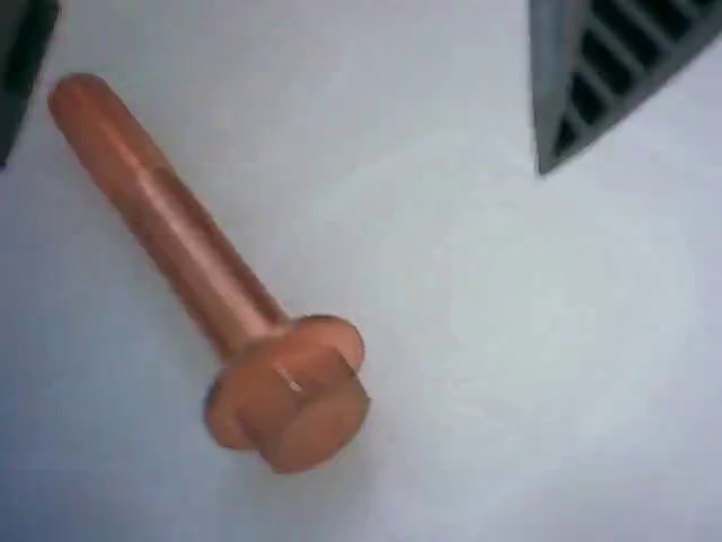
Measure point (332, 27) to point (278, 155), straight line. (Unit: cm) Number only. 4.1
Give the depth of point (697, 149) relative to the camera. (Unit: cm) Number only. 15.2
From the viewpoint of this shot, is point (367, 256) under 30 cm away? Yep
